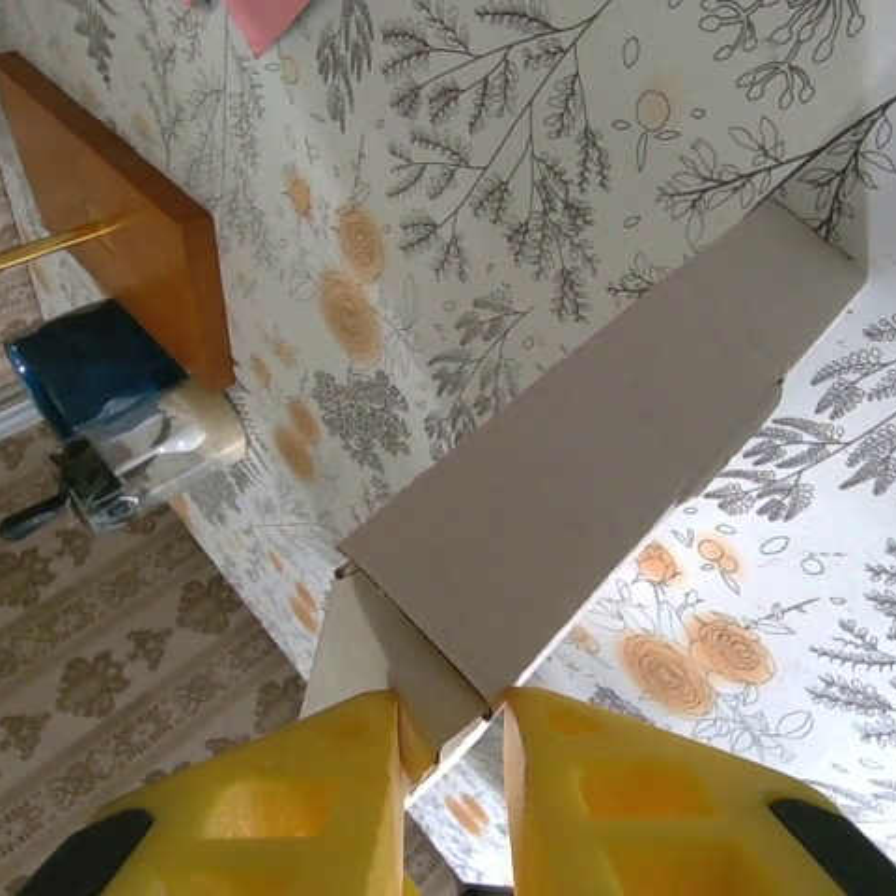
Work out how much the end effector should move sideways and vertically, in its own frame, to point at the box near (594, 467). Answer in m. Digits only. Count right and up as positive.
(0.021, 0.022)
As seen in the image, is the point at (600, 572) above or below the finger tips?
above
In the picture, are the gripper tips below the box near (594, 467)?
yes
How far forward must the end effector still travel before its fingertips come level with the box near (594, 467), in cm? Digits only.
3.0
